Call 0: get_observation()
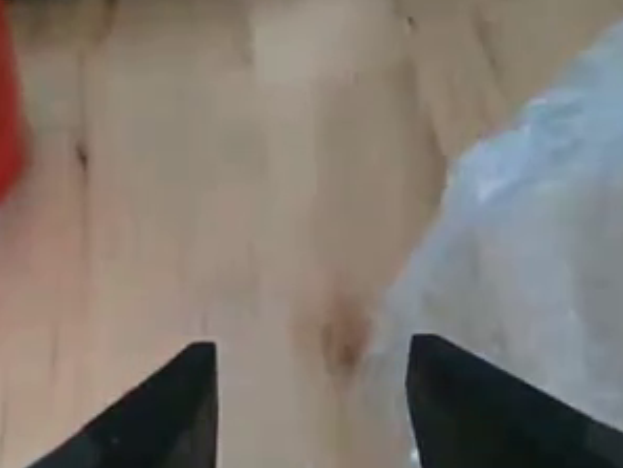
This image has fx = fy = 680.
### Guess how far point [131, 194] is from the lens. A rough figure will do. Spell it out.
Nineteen centimetres.

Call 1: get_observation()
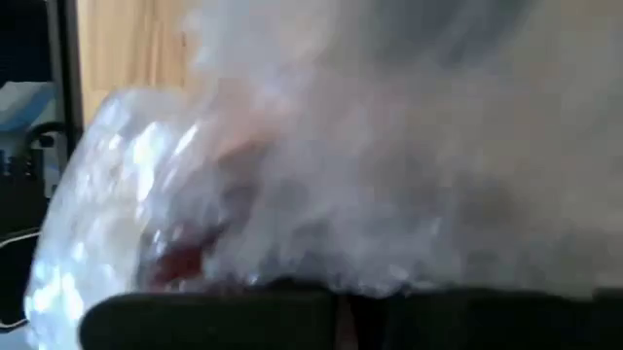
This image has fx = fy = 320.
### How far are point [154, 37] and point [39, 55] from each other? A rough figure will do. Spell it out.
Seven centimetres.

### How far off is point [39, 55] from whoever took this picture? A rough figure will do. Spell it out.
Eighteen centimetres.

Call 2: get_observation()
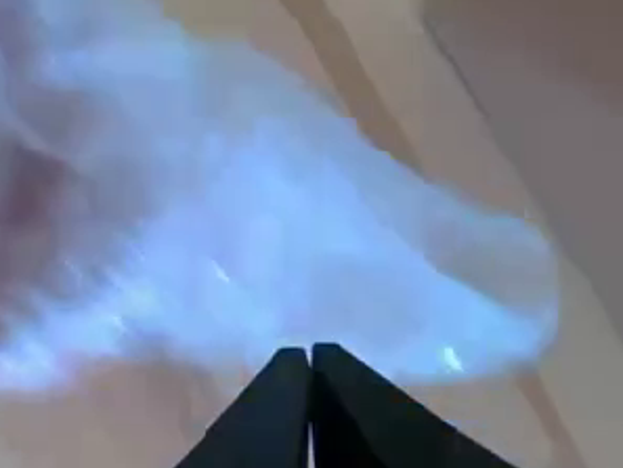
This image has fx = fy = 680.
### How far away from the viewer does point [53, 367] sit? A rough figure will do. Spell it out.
Twenty-one centimetres.

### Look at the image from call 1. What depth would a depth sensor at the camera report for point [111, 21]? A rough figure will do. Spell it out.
Eighteen centimetres.

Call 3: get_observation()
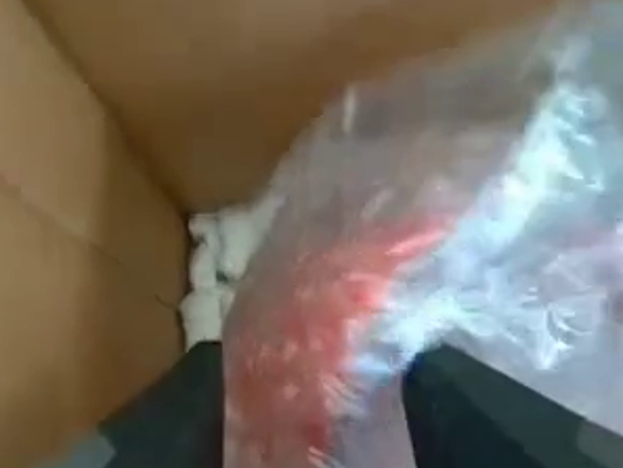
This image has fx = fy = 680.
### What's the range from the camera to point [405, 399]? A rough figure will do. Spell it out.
Ten centimetres.

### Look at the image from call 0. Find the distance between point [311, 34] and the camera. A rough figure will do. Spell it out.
Twenty-two centimetres.

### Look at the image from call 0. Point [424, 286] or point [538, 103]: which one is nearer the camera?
Point [424, 286].

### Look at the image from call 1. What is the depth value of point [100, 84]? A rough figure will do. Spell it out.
Eighteen centimetres.

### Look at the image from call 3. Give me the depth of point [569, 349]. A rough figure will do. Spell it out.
Twelve centimetres.

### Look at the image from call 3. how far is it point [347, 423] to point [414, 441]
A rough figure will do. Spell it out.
One centimetre.

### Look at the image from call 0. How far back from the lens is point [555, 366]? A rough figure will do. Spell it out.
Fifteen centimetres.

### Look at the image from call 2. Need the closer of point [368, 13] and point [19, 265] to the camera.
Point [19, 265].

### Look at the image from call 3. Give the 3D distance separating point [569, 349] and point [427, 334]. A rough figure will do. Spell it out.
Three centimetres.

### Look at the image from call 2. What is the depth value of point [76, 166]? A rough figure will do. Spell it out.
Twenty-two centimetres.

